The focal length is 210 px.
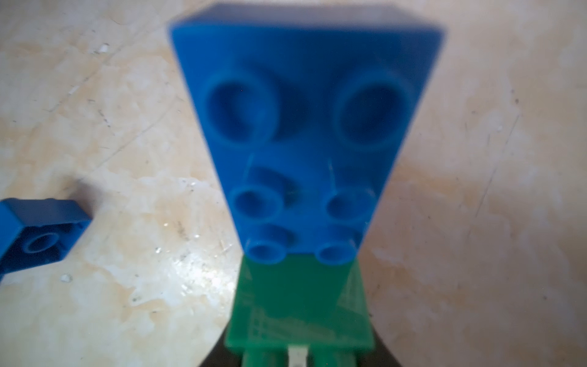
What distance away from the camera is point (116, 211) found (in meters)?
0.13

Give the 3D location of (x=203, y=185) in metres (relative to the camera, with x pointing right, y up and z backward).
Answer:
(-0.057, -0.003, -0.127)

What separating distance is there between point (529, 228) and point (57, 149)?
11.39 inches

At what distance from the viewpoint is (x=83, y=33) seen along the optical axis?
5.72 inches

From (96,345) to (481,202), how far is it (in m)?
0.24

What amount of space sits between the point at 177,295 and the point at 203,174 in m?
0.07

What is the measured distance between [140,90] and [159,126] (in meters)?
0.03

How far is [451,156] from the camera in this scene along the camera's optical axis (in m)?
0.12

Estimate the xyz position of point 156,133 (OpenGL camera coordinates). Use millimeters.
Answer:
(-90, 29, -133)

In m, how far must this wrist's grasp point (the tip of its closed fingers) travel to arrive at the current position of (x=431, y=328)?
0.07

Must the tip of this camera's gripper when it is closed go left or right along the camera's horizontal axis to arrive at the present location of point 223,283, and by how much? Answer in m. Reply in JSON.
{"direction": "left", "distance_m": 0.043}

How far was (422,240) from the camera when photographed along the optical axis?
4.43 inches

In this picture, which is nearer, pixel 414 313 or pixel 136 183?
pixel 414 313

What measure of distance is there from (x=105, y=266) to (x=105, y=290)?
0.01m

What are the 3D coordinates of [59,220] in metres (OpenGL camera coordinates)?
(-0.131, -0.021, -0.114)

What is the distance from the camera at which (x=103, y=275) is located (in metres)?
0.13

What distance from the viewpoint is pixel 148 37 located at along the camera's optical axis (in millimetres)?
140

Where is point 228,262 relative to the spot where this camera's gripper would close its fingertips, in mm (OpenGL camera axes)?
(-40, 6, -26)

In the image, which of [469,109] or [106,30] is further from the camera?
[106,30]

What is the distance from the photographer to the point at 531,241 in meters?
0.11

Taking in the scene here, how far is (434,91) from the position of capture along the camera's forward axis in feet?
0.39

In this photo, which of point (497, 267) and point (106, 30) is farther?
point (106, 30)

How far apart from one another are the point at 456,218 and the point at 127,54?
22.9 centimetres

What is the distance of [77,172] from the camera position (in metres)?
0.14

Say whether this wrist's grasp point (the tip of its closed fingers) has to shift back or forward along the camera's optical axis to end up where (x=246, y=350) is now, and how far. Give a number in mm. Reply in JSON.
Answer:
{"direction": "back", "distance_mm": 38}
